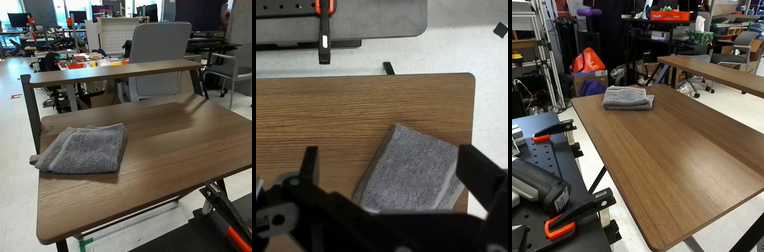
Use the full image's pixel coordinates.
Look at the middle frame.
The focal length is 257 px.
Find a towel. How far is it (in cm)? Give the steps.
Pixel: (412, 172)
Opposite edges: (371, 162), (458, 197)
Apparent size = sqrt((458 - 371)**2 + (197 - 162)**2) = 94 px
True size ~ 18.5 cm
Distance from the camera = focal length * true size / apparent size = 257 * 18.5 / 94 = 50.6 cm
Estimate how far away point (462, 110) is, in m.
0.506
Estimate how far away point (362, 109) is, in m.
0.488
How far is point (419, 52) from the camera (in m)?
1.178
